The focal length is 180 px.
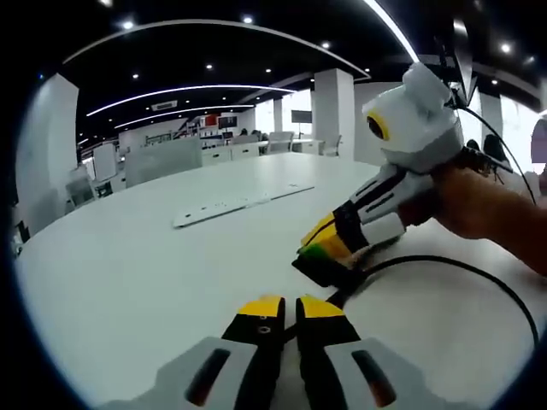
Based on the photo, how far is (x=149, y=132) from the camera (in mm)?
5278

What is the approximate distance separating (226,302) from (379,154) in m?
5.348

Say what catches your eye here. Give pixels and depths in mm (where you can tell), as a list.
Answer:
- thin black charging cable (461, 266)
- white table (128, 273)
- flat black Velcro strap (318, 272): 160 mm
- long flat white strip (239, 203): 326 mm

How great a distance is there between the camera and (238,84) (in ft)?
14.188

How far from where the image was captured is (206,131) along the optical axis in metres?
5.546

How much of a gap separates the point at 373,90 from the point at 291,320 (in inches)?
225.97

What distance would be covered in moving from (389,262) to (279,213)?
180 millimetres

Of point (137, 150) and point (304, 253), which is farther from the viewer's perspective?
point (137, 150)

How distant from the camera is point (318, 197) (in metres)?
0.341

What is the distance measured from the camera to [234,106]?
5962 millimetres

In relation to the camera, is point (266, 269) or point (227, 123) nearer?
point (266, 269)

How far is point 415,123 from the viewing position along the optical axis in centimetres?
8.8

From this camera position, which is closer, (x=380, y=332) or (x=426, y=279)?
(x=380, y=332)

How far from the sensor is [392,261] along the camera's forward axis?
0.481ft

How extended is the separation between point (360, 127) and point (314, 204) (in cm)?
544.8

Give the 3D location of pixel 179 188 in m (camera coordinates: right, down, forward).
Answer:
(-0.322, -0.066, 0.468)

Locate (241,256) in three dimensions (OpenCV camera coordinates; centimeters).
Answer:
(-4.9, 5.0, 18.7)

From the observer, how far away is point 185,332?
0.096m
